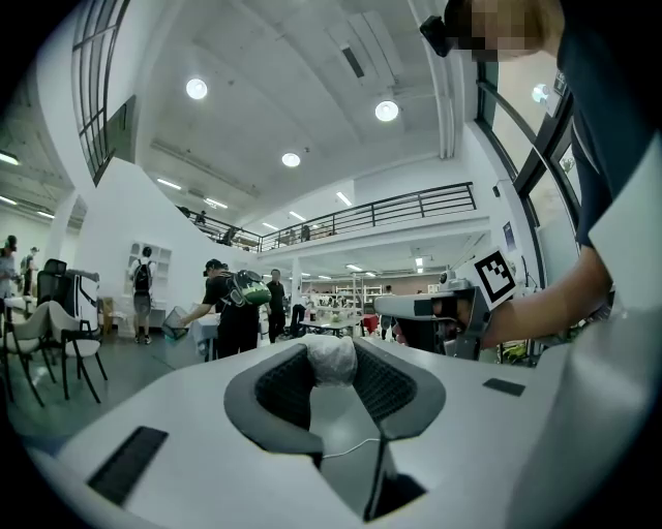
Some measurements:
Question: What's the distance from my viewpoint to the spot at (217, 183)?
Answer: Maybe 258.4 in.

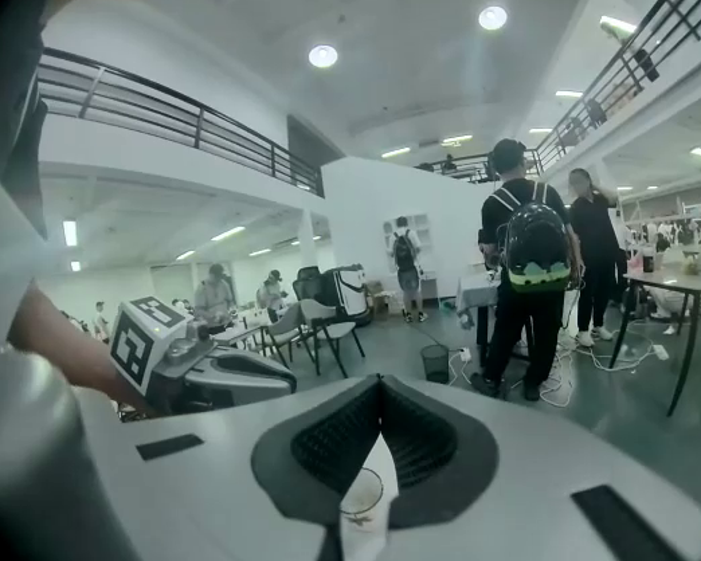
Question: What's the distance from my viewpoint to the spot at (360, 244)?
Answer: Maybe 205.0 in.

